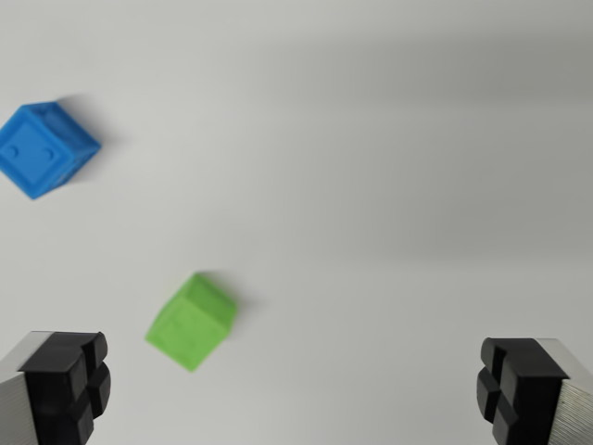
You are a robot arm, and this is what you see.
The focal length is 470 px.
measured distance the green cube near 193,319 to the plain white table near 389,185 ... 21.2 cm
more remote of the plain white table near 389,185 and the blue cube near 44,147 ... The plain white table
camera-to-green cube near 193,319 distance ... 41.0 cm
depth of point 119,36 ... 38.9 cm
